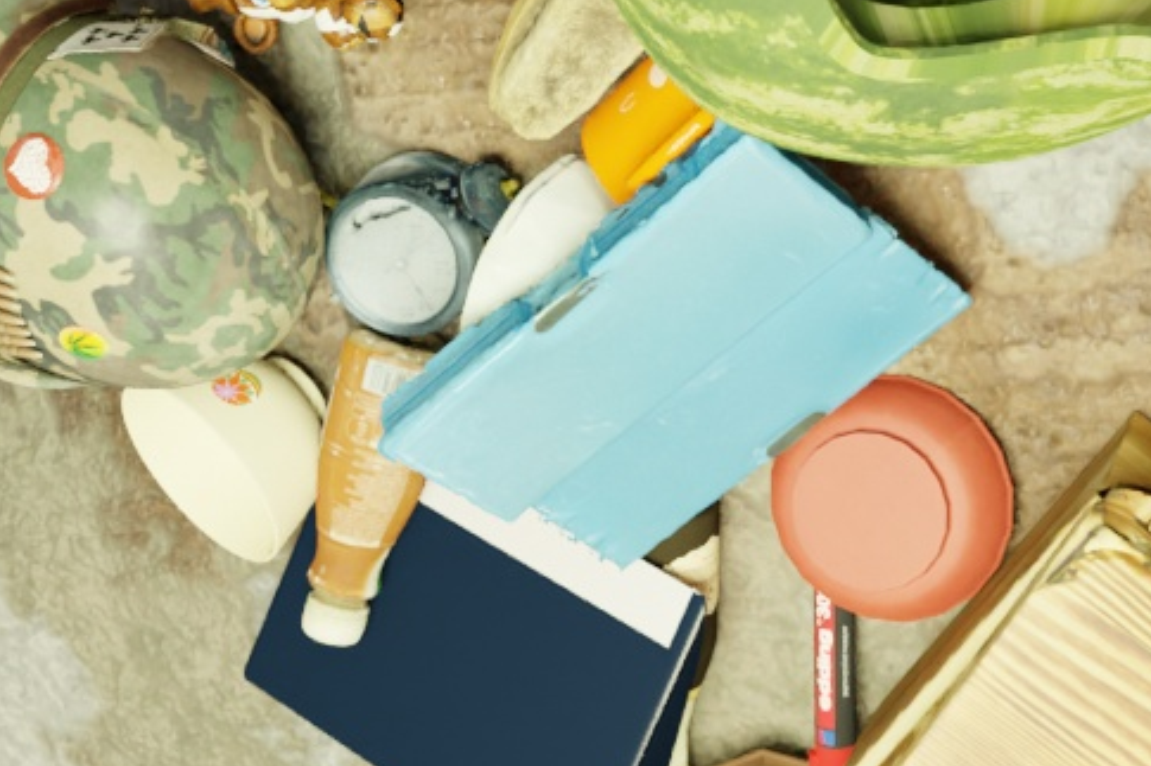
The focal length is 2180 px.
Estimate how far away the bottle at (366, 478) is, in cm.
112.8
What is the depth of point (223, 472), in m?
1.12
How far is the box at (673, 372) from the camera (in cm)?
99.4
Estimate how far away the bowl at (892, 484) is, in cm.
104.3
